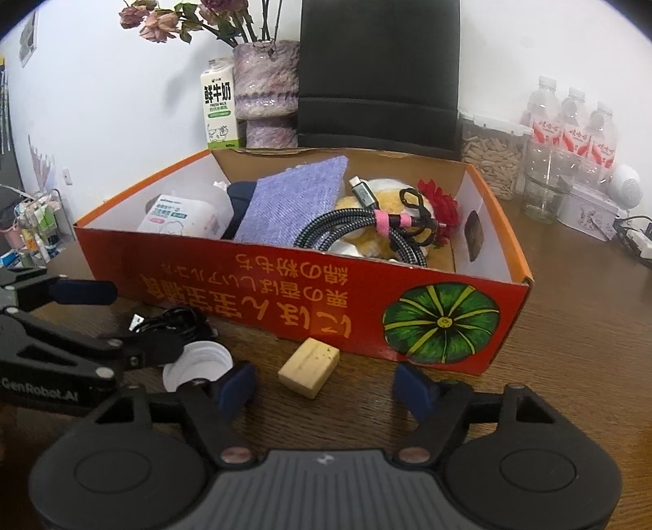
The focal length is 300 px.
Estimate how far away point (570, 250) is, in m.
0.289
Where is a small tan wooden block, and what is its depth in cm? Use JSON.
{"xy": [306, 370], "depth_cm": 15.8}
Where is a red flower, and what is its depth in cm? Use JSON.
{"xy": [444, 206], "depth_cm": 25.4}
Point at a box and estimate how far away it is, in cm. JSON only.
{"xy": [449, 315], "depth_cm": 13.9}
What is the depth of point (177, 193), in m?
0.220
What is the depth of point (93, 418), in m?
0.061
